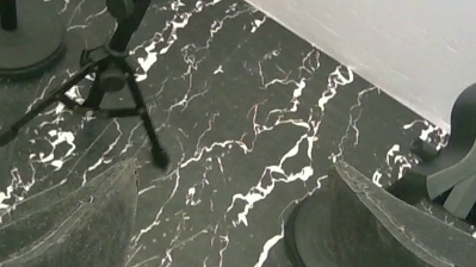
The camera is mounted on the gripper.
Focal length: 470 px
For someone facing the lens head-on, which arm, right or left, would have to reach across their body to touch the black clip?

Right

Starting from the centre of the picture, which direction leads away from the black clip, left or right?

Left

